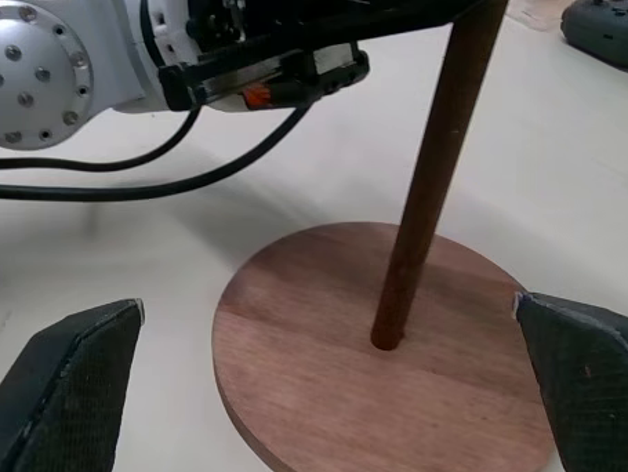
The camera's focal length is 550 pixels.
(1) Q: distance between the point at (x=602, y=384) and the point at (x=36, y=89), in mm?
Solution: About 214 millimetres apart.
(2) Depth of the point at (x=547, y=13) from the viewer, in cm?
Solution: 57.4 centimetres or so.
